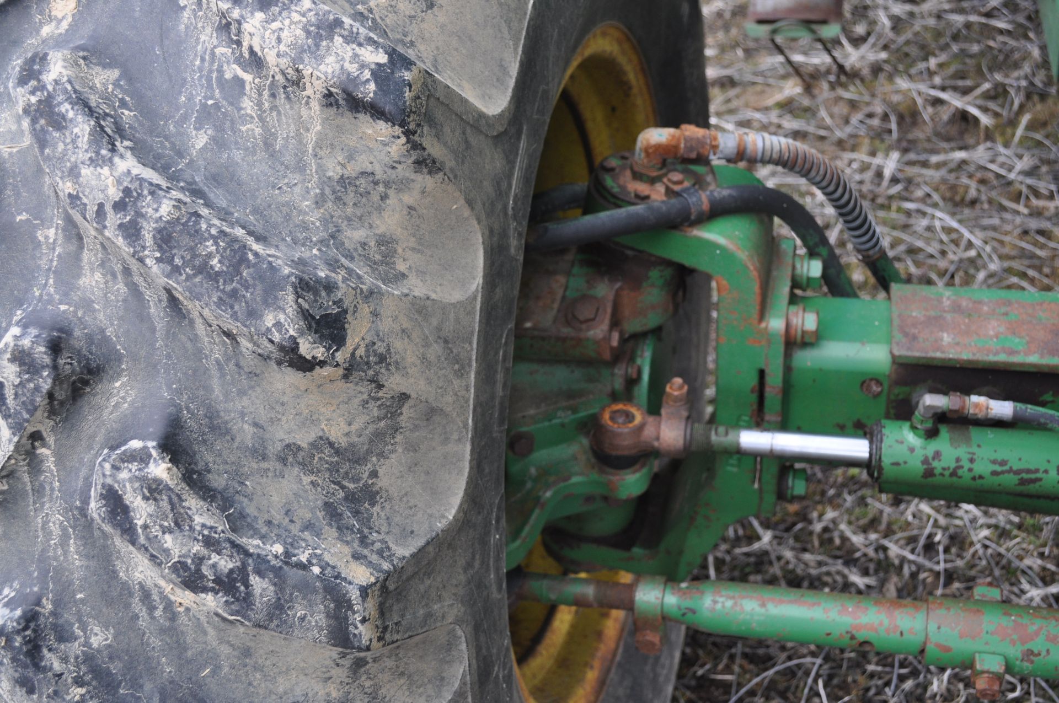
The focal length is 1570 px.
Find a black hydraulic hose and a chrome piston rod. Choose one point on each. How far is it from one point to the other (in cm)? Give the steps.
Black hydraulic hose: pixel (698, 214), depth ≈ 143.4 cm
Chrome piston rod: pixel (782, 444), depth ≈ 140.1 cm
Offset across the image ≈ 22.0 cm
Depth offset = 143.4 - 140.1 = 3.3 cm
Distance = √(offset across the image² + depth offset²) = √(22.0² + 3.3²) = 22.2 cm
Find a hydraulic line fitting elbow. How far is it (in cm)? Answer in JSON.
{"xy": [959, 410], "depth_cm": 137.9}
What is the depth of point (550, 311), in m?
1.478
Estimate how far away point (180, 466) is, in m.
1.060
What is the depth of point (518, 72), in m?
1.192
